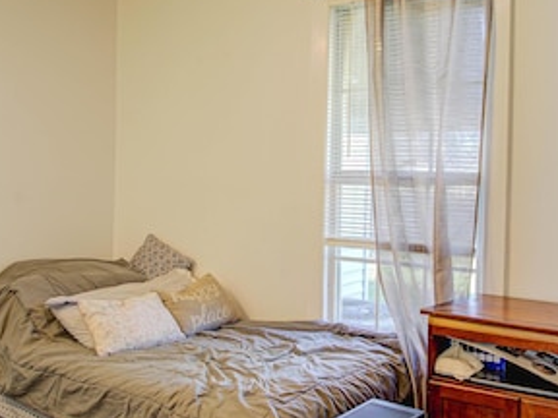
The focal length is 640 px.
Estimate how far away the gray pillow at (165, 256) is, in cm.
387.1
